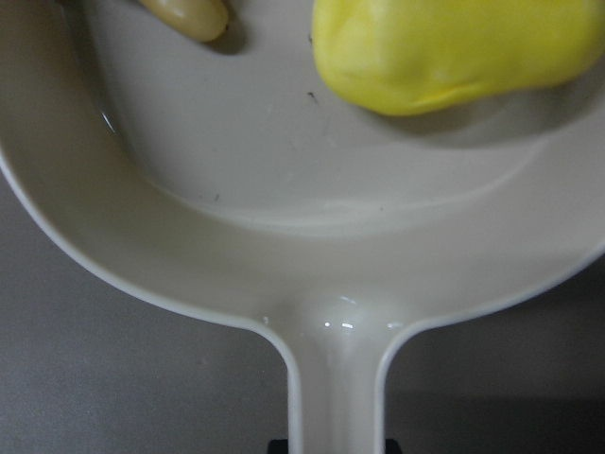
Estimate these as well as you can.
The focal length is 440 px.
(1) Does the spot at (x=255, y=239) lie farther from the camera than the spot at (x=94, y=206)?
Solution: Yep.
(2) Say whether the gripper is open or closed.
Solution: Partly open, around the handle
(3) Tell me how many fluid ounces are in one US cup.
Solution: 8 fluid ounces
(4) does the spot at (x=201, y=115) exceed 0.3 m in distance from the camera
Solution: Nope.
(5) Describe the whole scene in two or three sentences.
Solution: A pale, shallow pan-like object with a rounded rim rests over a grey surface, its handle extending toward the bottom edge of the view. Inside it are a bright yellow lump and a smaller tan, rounded item, both partly cut off at the top. Small dark tips, likely the gripper's, sit on either side of the handle.
